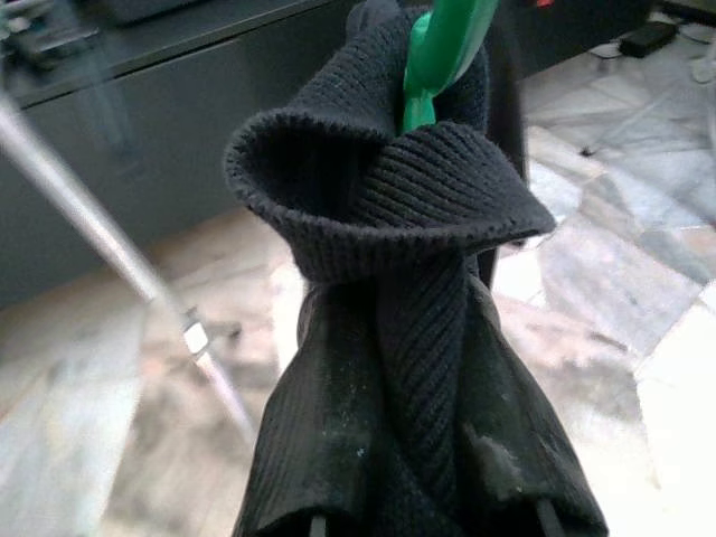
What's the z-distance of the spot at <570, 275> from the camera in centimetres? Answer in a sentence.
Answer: Seen from the camera, the spot at <570, 275> lies at a depth of 100 cm.
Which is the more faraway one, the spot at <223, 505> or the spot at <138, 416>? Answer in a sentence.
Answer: Of the spot at <223, 505> and the spot at <138, 416>, the one with the larger depth is the spot at <138, 416>.
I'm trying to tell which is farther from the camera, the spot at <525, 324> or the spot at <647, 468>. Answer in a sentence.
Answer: In terms of distance to the camera, between the spot at <525, 324> and the spot at <647, 468> the larger belongs to the spot at <525, 324>.
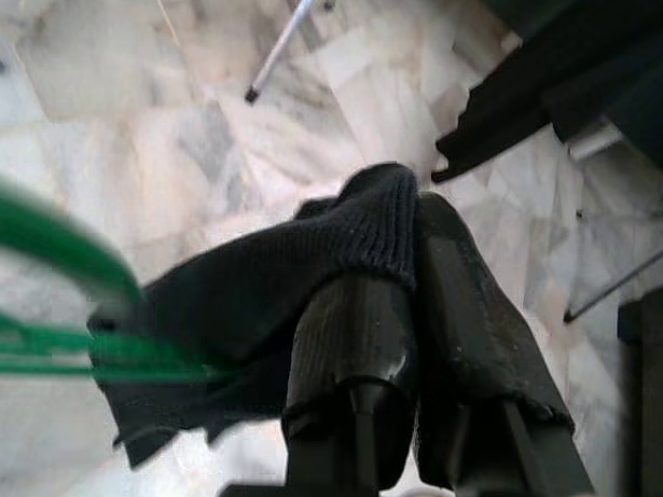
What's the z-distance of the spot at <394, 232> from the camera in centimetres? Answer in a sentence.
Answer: Seen from the camera, the spot at <394, 232> lies at a depth of 7 cm.
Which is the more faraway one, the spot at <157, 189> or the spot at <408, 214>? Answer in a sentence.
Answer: Of the spot at <157, 189> and the spot at <408, 214>, the one with the larger depth is the spot at <157, 189>.
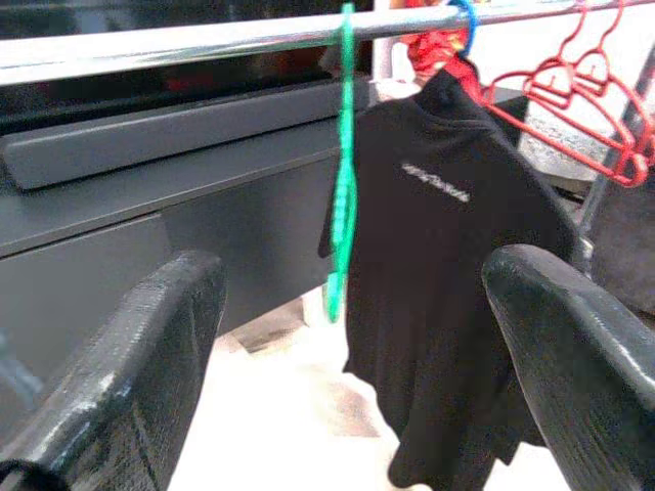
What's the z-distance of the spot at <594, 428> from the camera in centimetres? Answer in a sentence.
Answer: Seen from the camera, the spot at <594, 428> lies at a depth of 6 cm.
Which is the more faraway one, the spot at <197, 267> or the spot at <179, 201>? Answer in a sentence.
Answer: Of the spot at <197, 267> and the spot at <179, 201>, the one with the larger depth is the spot at <179, 201>.
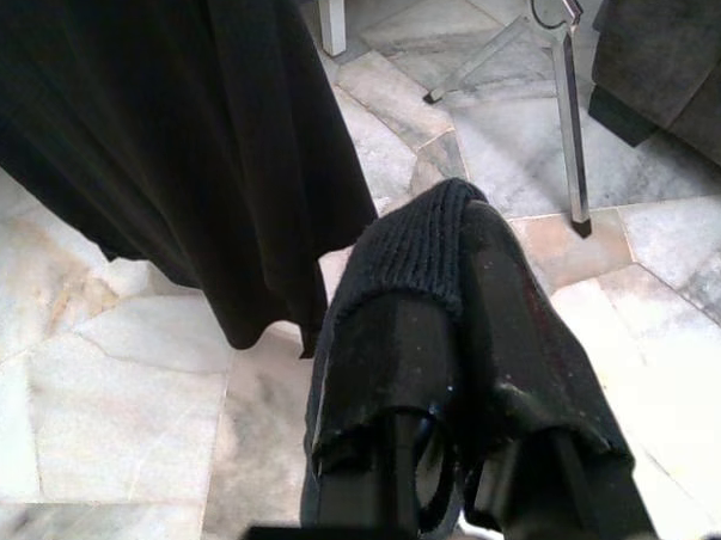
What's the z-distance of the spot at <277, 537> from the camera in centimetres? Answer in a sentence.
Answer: Seen from the camera, the spot at <277, 537> lies at a depth of 6 cm.
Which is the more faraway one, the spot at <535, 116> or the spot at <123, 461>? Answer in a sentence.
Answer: Of the spot at <535, 116> and the spot at <123, 461>, the one with the larger depth is the spot at <535, 116>.
